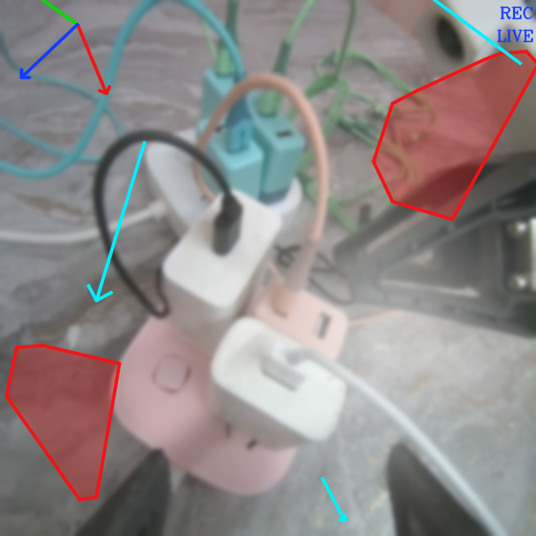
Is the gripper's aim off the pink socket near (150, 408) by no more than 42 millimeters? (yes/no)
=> no
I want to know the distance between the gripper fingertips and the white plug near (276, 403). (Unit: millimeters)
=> Distance is 17 millimeters.
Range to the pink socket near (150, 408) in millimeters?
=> Estimated at 148 millimeters.
